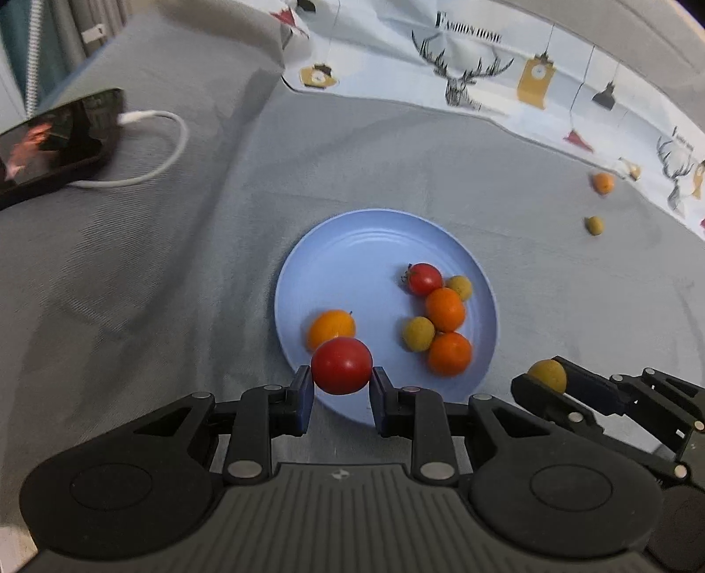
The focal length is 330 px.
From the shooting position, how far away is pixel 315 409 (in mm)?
238

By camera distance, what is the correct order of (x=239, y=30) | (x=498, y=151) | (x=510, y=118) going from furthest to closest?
(x=510, y=118) → (x=498, y=151) → (x=239, y=30)

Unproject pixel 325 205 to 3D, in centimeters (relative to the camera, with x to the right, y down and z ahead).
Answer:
(-1.8, -8.9, 31.9)

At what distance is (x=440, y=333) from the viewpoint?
0.262 m

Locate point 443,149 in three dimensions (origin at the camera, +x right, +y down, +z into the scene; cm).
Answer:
(12.8, -18.6, 37.8)

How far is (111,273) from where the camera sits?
15.0 cm

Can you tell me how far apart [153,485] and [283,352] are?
18.5 cm

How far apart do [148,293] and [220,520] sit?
7.16 inches

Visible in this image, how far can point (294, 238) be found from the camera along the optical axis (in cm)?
29.6

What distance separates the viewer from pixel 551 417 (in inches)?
4.82

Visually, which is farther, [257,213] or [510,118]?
[510,118]

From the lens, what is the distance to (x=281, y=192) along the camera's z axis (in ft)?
1.047

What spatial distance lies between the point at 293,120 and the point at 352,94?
11.2 centimetres

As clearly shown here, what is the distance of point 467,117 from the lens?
0.413 metres

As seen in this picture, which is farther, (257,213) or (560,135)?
(560,135)

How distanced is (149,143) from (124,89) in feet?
0.223

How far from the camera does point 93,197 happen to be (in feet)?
0.446
